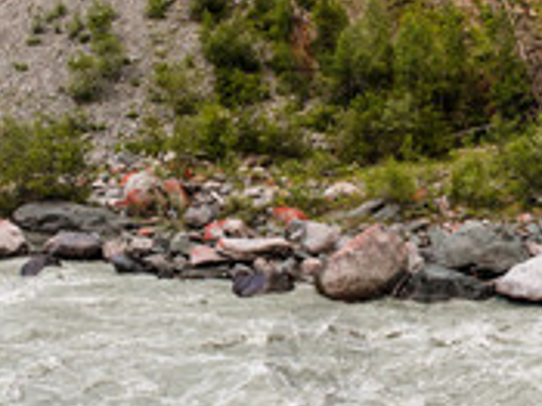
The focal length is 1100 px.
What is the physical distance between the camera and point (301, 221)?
2367 centimetres

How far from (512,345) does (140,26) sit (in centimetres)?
3245

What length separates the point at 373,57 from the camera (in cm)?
3465

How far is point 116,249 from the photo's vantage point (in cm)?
2112

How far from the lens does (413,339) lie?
1389 cm

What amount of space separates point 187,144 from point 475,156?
10.3 metres

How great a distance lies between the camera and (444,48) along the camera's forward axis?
1304 inches

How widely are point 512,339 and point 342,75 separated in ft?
75.8

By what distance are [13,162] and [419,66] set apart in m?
12.1

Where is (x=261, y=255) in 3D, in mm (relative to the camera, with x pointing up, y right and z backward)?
(-955, 35, -20057)

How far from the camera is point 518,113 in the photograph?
109 feet

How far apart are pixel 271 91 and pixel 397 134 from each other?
815cm

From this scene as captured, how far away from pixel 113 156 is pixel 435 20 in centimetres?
1114

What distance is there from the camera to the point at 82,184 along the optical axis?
28.7 m

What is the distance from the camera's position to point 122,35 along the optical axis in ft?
143

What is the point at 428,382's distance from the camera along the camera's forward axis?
11783 millimetres

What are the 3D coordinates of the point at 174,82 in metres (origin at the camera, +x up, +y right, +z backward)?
(4.06, -2.81, -38.22)

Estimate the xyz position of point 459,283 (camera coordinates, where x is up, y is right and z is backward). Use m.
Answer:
(-1.21, 2.98, -16.28)
